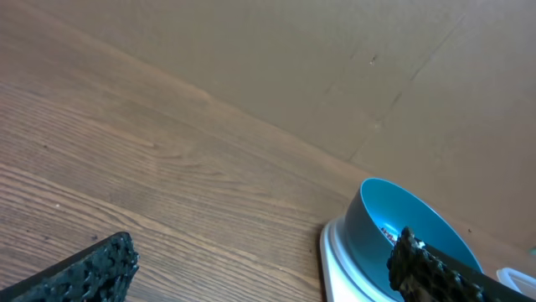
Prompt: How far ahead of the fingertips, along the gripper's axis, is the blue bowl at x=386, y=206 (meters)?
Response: 0.259 meters

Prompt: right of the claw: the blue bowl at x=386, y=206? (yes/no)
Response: yes

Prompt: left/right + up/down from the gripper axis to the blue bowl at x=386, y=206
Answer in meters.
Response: right 0.177 meters, down 0.181 meters

